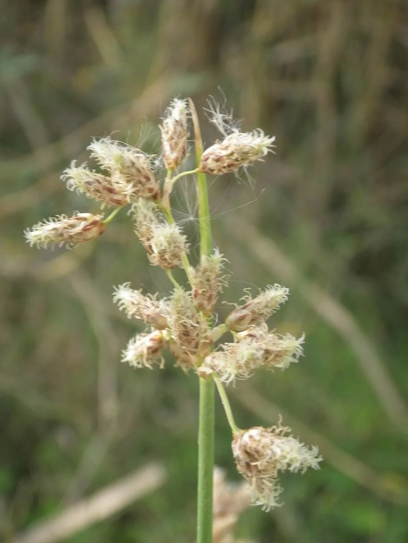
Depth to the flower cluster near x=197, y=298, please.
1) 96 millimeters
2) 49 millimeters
1)
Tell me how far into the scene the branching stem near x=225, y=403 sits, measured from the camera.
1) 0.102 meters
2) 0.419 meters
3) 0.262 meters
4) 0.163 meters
1)
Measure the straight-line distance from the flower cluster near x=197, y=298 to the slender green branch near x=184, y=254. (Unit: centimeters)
0.6 centimeters
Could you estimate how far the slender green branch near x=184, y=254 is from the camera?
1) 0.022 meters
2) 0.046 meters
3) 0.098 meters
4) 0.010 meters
3)
